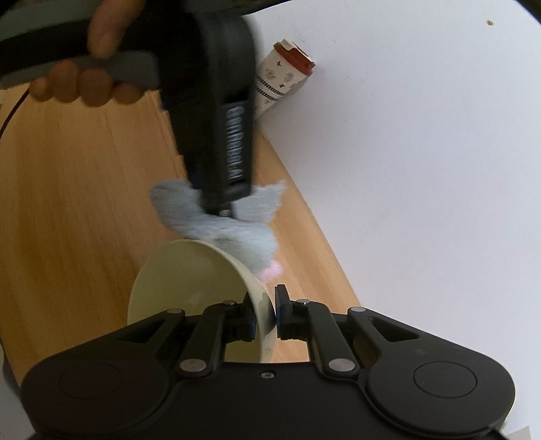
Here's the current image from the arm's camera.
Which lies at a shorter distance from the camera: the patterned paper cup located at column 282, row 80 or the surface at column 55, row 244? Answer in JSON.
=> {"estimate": "surface at column 55, row 244"}
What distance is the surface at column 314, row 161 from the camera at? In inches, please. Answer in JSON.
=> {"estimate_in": 17.1}
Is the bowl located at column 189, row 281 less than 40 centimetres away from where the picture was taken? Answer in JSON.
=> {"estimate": true}
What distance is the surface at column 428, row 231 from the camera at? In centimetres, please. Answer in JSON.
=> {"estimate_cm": 34.9}
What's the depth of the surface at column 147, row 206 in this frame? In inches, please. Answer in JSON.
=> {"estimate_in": 12.7}
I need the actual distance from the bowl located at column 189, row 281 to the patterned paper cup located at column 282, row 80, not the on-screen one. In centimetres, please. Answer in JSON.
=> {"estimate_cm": 36.4}
